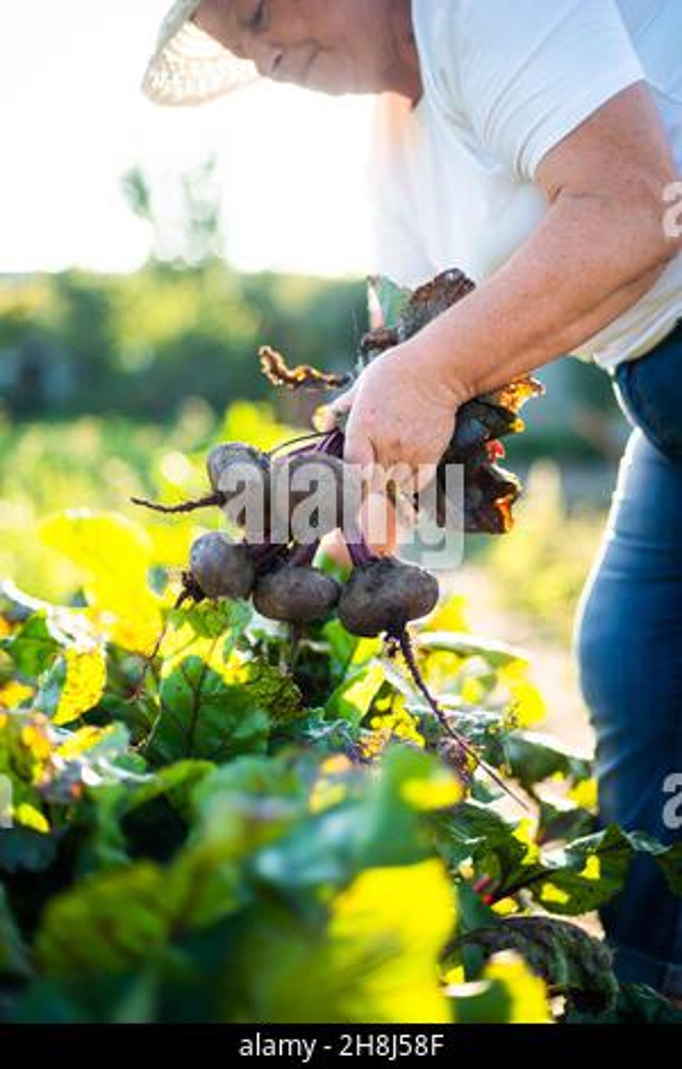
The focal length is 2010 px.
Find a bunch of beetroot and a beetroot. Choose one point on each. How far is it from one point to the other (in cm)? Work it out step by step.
Bunch of beetroot: pixel (337, 508), depth ≈ 153.8 cm
Beetroot: pixel (387, 597), depth ≈ 155.0 cm
Gap in the image plane ≈ 7.8 cm
Depth gap = 155.0 - 153.8 = 1.2 cm
Straight-line distance = sqrt(gap in the image plane^2 + depth gap^2) = sqrt(7.8^2 + 1.2^2) = 7.9 cm
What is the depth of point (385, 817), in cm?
106.2
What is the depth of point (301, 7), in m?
1.669
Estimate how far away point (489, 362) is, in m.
1.531
